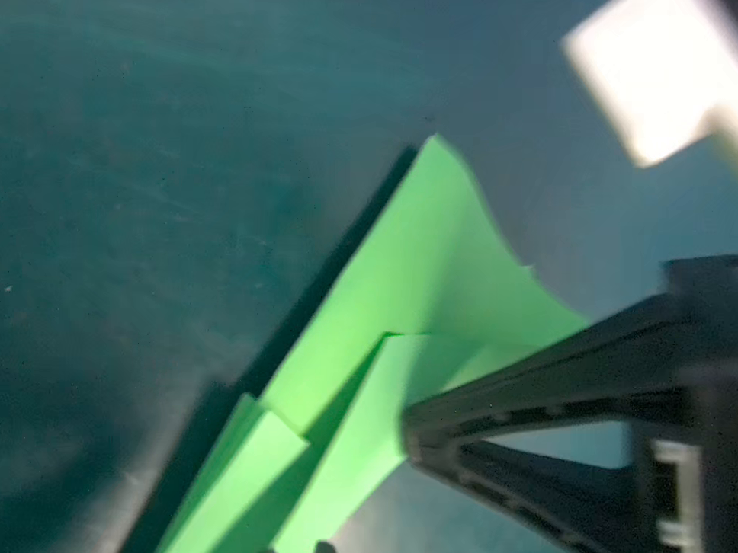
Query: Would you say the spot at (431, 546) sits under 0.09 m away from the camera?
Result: No
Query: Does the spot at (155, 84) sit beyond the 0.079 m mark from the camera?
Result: Yes
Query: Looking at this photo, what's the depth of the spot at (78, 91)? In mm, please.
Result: 105 mm
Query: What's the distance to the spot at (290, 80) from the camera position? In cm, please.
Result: 14 cm
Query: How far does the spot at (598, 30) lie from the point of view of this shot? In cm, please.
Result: 10 cm
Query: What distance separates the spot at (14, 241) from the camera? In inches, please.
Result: 4 in
